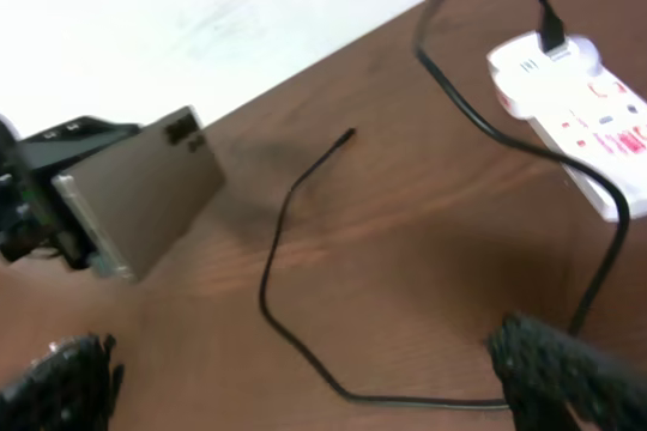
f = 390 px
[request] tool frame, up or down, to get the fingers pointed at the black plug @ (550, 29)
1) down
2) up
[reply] 2
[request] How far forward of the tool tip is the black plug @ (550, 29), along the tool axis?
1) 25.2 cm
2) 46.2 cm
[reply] 1
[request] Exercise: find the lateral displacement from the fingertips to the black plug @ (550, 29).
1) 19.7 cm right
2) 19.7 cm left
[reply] 1
